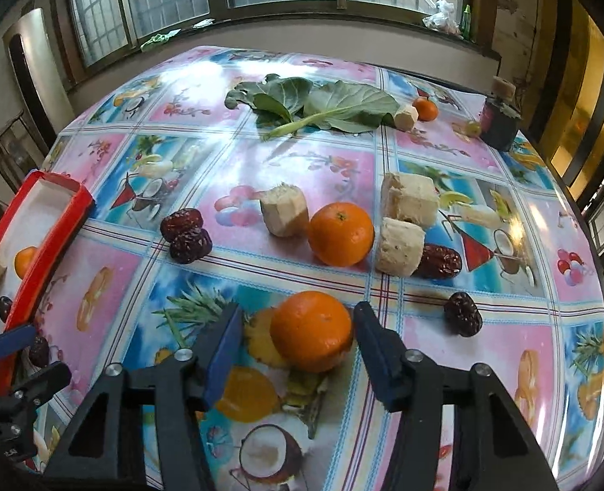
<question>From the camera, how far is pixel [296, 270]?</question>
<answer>~13.8 cm</answer>
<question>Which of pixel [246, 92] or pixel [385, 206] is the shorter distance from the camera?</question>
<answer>pixel [385, 206]</answer>
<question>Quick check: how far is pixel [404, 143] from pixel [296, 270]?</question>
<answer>~17.0 cm</answer>
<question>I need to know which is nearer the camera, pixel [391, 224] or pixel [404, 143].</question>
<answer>pixel [391, 224]</answer>
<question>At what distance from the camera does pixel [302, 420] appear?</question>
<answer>~9.2 cm</answer>
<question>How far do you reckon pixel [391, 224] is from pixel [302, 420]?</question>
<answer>~10.5 cm</answer>
